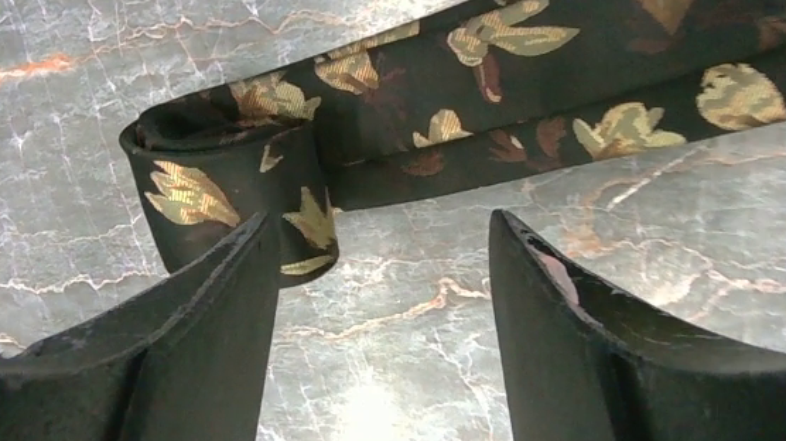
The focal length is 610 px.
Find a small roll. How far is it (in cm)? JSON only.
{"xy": [224, 170], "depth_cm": 15.4}
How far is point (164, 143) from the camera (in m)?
0.162
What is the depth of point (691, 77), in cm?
16.1
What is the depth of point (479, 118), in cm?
17.1
